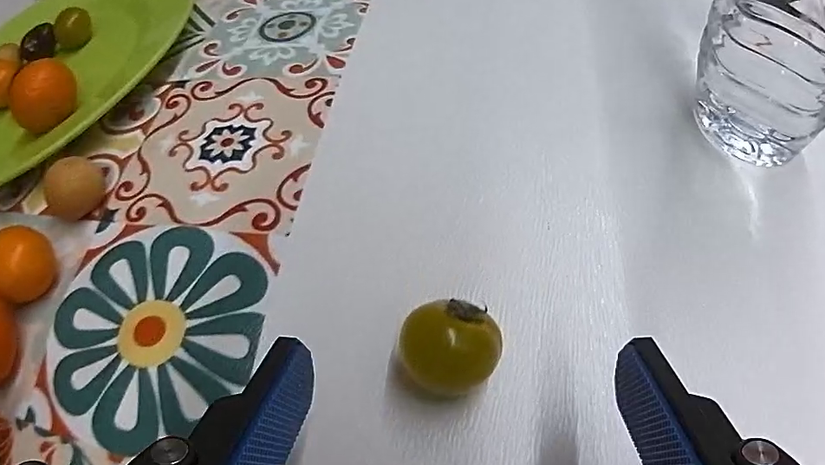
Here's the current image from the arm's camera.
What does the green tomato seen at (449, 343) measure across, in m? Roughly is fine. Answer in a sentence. The real width of the green tomato seen at (449, 343) is roughly 0.03 m.
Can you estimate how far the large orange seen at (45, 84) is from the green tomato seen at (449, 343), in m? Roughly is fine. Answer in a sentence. The distance from the green tomato seen at (449, 343) to the large orange seen at (45, 84) is 0.23 m.
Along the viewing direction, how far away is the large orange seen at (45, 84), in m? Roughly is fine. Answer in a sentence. The distance from the camera to the large orange seen at (45, 84) is 0.20 m.
